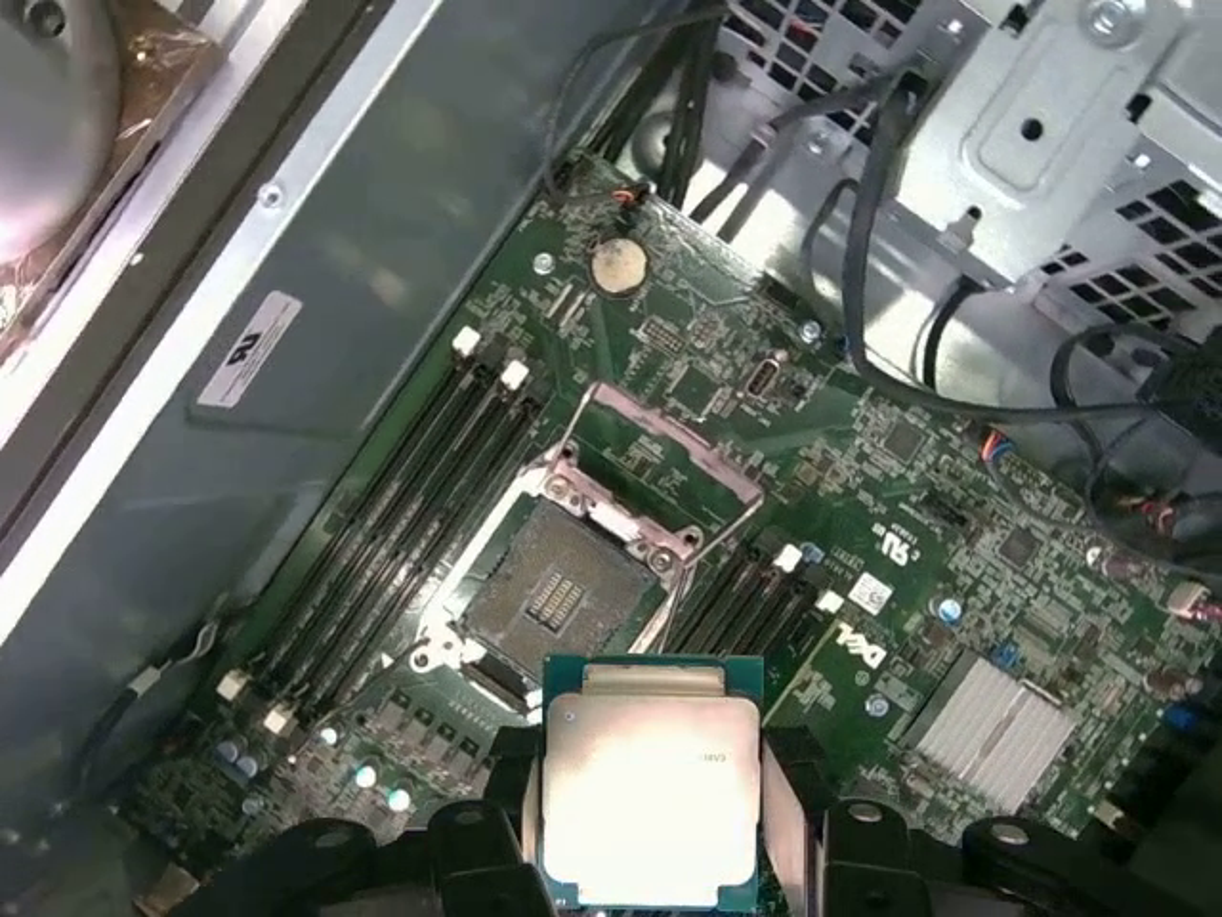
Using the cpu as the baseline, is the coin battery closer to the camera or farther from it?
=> Farther
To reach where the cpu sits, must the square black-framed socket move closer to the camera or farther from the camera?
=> Closer
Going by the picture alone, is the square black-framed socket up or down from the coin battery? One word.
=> Down
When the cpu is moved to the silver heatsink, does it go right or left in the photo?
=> Right
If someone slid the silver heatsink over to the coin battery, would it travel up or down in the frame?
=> Up
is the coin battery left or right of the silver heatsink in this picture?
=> Left
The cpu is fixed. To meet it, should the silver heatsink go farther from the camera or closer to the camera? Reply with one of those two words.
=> Closer
